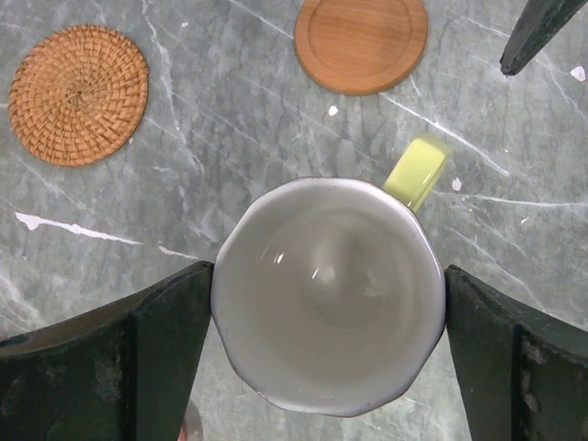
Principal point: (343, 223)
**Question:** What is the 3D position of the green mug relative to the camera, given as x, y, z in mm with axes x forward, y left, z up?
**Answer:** [142, 6, -30]

